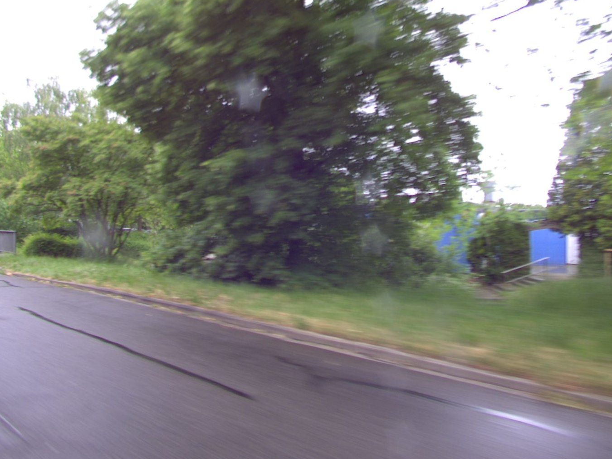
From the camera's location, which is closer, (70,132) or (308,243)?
(308,243)

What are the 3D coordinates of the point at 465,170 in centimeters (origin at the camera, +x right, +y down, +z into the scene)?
(390, -141, 1104)

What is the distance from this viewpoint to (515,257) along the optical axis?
23.1m

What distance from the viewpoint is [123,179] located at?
1564 centimetres

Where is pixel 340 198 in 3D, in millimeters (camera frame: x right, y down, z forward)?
(762, -656, 9860)

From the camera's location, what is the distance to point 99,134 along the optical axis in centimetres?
1659

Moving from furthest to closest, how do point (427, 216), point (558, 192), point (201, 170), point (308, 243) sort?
point (558, 192) > point (427, 216) > point (201, 170) > point (308, 243)

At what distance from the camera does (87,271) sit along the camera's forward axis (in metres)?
13.0

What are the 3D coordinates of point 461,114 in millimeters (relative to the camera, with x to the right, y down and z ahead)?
(3822, -2763, 11033)

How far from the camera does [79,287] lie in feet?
34.9

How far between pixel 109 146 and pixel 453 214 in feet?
38.3

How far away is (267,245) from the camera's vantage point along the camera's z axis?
955cm

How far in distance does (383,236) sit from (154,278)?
18.0ft

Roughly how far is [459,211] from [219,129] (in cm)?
724

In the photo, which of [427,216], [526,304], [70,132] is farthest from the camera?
[526,304]

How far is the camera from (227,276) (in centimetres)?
1036

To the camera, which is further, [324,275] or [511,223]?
[511,223]

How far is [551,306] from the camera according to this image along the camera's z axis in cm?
1796

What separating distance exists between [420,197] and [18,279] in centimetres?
1190

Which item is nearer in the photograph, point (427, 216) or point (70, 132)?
point (427, 216)

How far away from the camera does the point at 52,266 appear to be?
14.4 m

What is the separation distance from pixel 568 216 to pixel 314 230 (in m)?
17.5

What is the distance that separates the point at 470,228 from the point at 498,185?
15.1 ft
